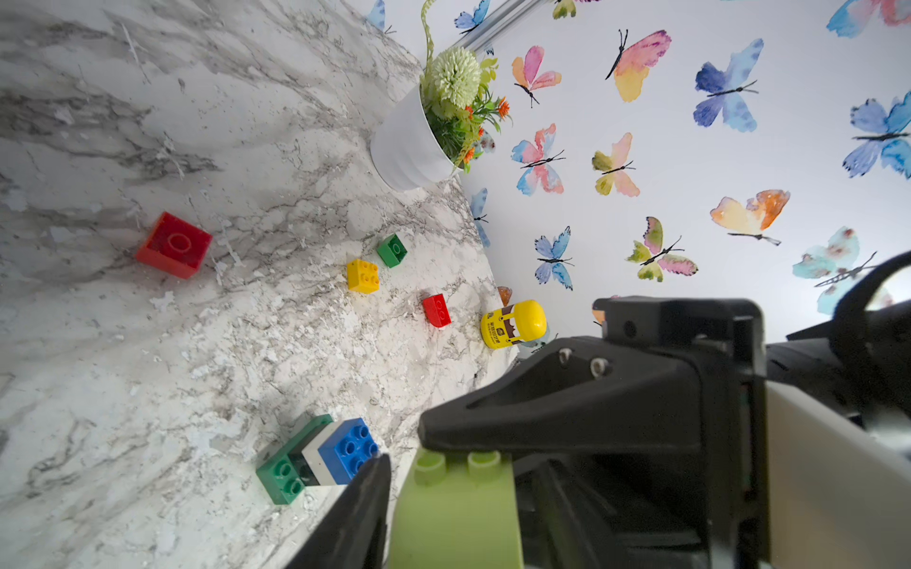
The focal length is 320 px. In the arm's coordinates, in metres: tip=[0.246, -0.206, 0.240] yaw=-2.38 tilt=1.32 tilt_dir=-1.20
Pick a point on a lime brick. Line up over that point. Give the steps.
Lime brick: at (458, 512)
Spot straight below the gripper: (460, 470)
Error right in the picture ≈ -0.016 m
Error up in the picture ≈ -0.011 m
Picture right, in the arm's axes = (cos(yaw), sin(yaw)) = (cos(-2.38), sin(-2.38)) = (-0.724, -0.690)
Picture up, in the arm's axes = (-sin(yaw), cos(yaw)) = (0.690, -0.724)
Move = error right × picture right + error up × picture up = -0.016 × (-0.724, -0.690) + (-0.011) × (0.690, -0.724) = (0.004, 0.019) m
Goal = tip + move = (0.246, -0.206) + (0.004, 0.019) = (0.250, -0.187) m
Length of the move = √(0.004² + 0.019²) = 0.019 m
Lined up to begin with (within 0.02 m)? 0.019 < 0.02, so yes
